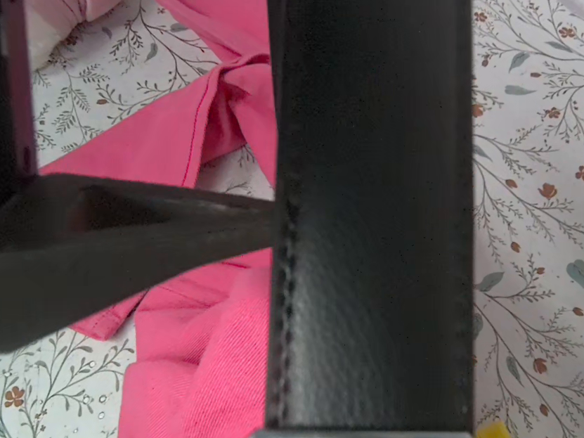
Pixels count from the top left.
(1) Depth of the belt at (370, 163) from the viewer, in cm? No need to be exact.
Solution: 8 cm
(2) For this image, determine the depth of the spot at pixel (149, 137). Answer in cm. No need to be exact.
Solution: 47 cm
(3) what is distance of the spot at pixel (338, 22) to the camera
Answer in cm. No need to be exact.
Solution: 9 cm
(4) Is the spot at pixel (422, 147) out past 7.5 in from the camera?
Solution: no
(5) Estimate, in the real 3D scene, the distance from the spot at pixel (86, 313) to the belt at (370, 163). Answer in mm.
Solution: 78 mm
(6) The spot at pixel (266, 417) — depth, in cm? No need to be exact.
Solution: 7 cm
